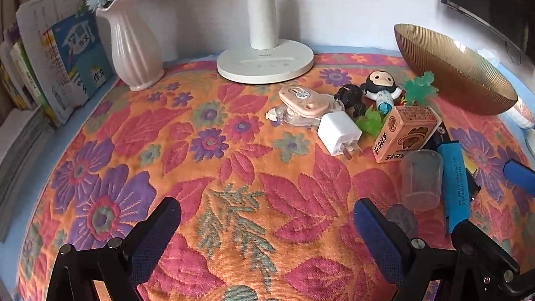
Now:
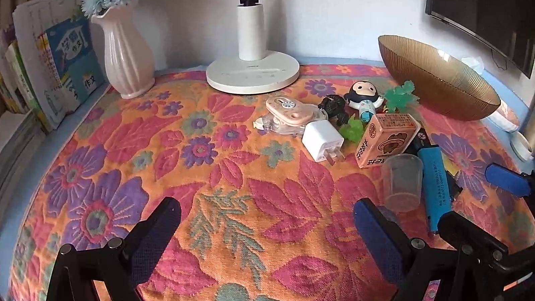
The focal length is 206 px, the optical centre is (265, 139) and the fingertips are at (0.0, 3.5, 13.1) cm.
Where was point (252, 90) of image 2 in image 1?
[265, 79]
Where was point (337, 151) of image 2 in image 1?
[354, 144]
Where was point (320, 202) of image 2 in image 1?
[336, 199]
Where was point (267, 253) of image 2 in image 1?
[278, 254]
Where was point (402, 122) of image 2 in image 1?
[423, 115]
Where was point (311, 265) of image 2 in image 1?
[325, 268]
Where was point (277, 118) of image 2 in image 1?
[291, 109]
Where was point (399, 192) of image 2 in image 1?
[418, 190]
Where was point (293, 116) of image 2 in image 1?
[308, 106]
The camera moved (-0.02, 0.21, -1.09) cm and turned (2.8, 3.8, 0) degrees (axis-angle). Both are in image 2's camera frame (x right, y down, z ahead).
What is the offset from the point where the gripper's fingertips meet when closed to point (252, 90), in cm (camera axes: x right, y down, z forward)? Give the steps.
Match in image 1: (265, 79)
Lens distortion: small
Without the rotation = (265, 79) rotated by (-2.8, -3.8, 0) degrees = (251, 90)
Shift in x = 251 - 252 = -1 px, too small to triangulate
Depth by eye ~ 27.9 cm
Right of the camera ~ -1.7 cm
Down from the camera ~ -6.9 cm
Offset = (right, down, depth) - fingertips = (-1.7, -6.9, 27.9) - (0.0, 3.5, 13.1) = (-1.7, -10.4, 14.8) cm
Between the fingers? no
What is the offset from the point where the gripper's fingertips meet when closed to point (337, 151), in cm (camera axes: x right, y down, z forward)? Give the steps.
Match in image 1: (354, 144)
Lens distortion: small
Without the rotation = (354, 144) rotated by (-2.8, -3.8, 0) degrees = (338, 154)
Shift in y = 154 - 151 = 3 px, too small to triangulate
Depth by eye ~ 18.9 cm
Right of the camera ~ 6.9 cm
Down from the camera ~ 1.1 cm
Offset = (right, down, depth) - fingertips = (6.9, 1.1, 18.9) - (0.0, 3.5, 13.1) = (6.9, -2.4, 5.8) cm
Between the fingers? no
